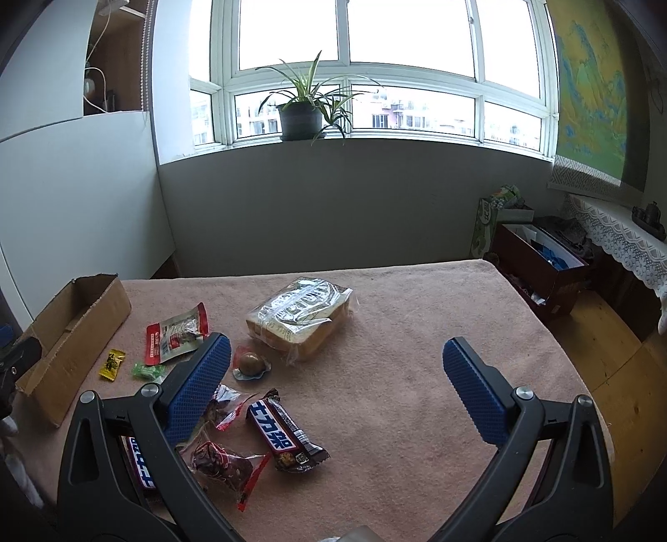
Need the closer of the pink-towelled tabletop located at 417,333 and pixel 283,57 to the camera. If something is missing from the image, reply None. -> I'd say the pink-towelled tabletop located at 417,333.
